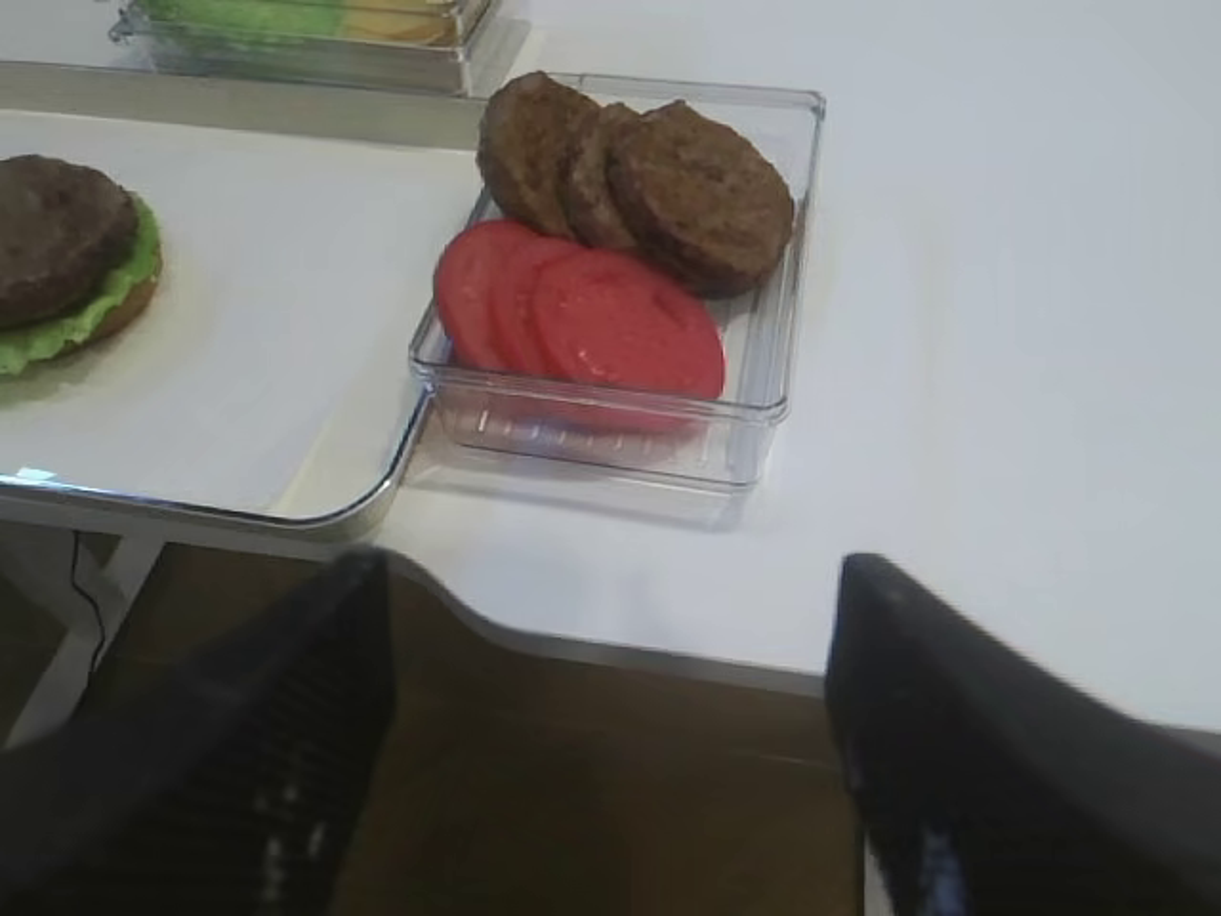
Operator: If the brown patty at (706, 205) is to end up where the hamburger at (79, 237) is now, must it go right or left in the camera view?
Robot: left
Operator: For a person standing where the camera is and facing the same way, which hand, right or left, is farther from the hamburger?
Robot: right
